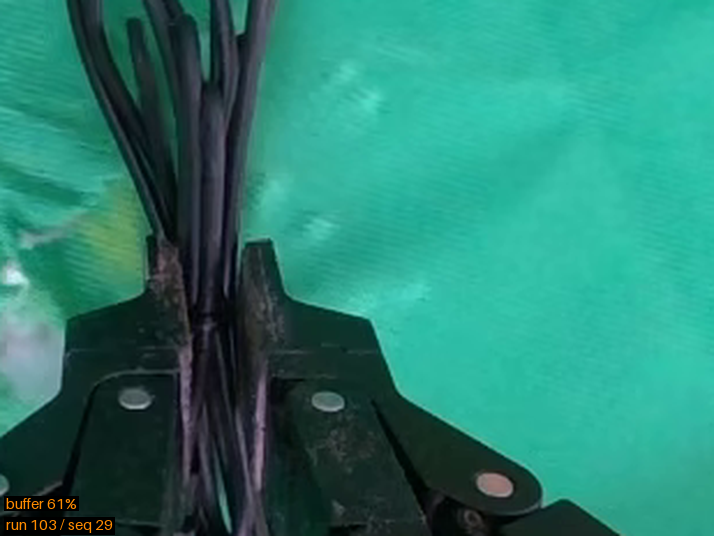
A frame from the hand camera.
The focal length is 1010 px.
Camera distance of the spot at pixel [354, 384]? 4.7 inches.
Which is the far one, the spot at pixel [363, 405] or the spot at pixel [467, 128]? The spot at pixel [467, 128].
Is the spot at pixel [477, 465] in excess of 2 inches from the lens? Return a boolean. True
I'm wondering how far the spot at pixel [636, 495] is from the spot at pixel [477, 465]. 4.4 inches.
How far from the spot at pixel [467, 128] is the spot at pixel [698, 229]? 2.1 inches.
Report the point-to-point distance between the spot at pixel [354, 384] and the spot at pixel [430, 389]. 3.1 inches.
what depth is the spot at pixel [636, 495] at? 8.3 inches.
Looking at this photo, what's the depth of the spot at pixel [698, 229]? 8.7 inches.
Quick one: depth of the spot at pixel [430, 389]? 7.7 inches.
